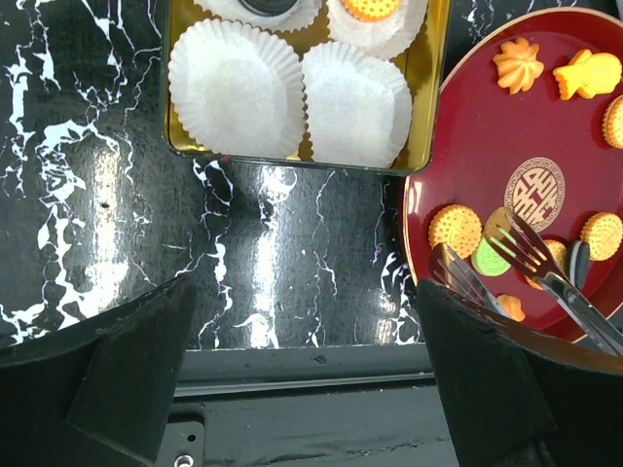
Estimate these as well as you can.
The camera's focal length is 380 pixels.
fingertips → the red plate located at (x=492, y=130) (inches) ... 10.2
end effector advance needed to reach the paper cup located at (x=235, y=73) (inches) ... 6.4
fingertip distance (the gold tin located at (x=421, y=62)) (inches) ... 8.1
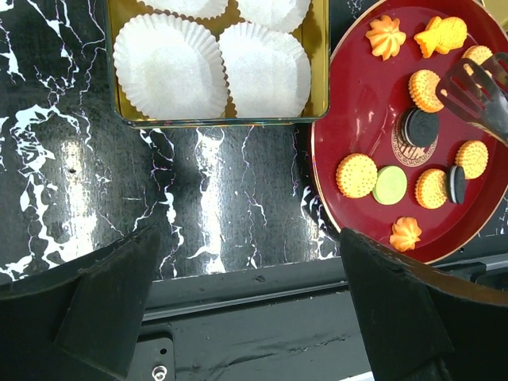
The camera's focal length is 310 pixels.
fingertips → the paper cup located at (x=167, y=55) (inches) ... 7.3
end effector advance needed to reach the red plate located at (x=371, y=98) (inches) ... 8.4
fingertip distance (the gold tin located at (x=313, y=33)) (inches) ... 8.4
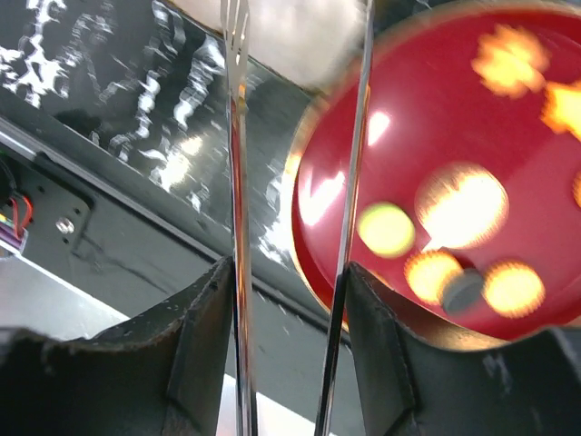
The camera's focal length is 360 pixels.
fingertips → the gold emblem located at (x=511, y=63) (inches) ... 9.2
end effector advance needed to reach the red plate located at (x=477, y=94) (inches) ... 6.8
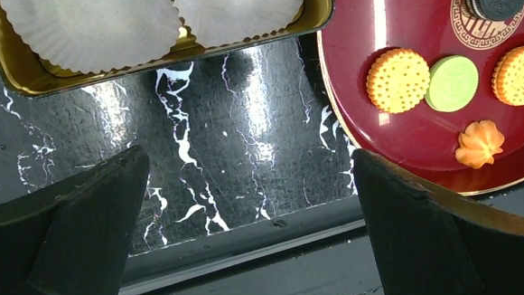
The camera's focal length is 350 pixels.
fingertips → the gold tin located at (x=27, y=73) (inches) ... 5.0
